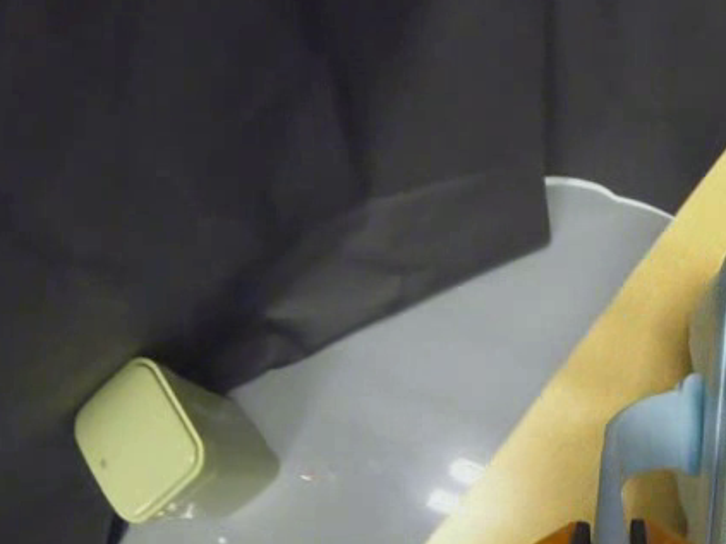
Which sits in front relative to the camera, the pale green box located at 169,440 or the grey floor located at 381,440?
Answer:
The pale green box
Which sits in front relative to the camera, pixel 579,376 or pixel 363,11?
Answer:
Pixel 579,376
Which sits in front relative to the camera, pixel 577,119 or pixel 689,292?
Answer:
Pixel 689,292
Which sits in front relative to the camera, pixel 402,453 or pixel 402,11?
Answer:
Pixel 402,11
